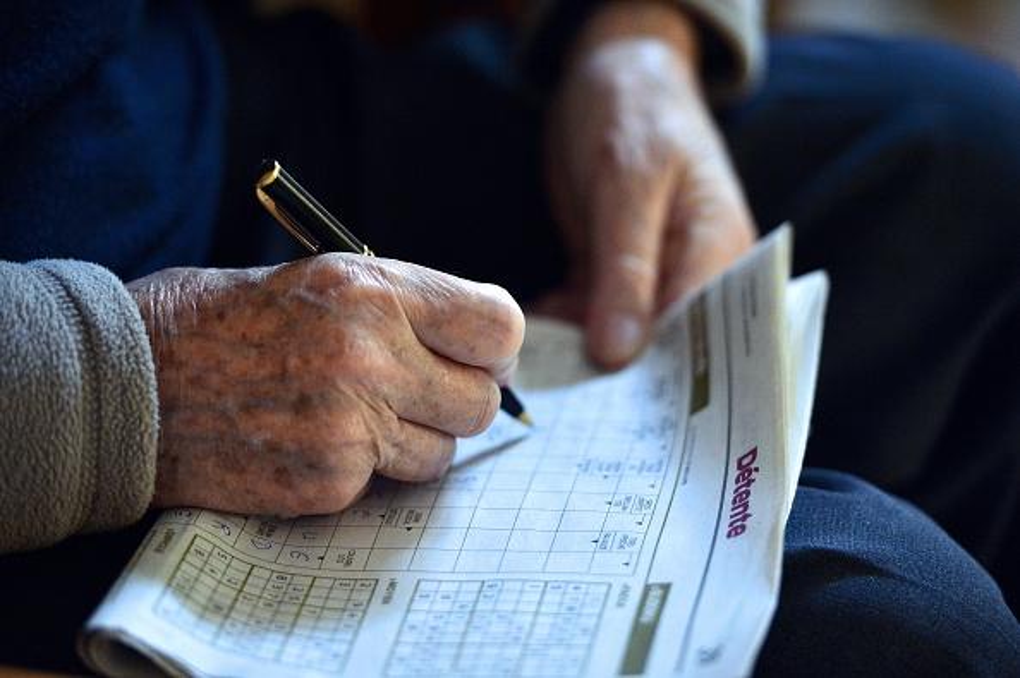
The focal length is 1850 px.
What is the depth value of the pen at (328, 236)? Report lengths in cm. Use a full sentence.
The pen at (328, 236) is at a depth of 58.1 cm.
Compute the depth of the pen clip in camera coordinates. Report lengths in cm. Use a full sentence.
The camera sees the pen clip at a depth of 57.4 cm.
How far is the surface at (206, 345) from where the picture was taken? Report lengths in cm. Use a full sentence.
The camera is separated from the surface at (206, 345) by 55.6 cm.
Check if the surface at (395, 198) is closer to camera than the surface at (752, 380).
No.
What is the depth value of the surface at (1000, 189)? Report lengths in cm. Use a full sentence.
Seen from the camera, the surface at (1000, 189) lies at a depth of 73.8 cm.
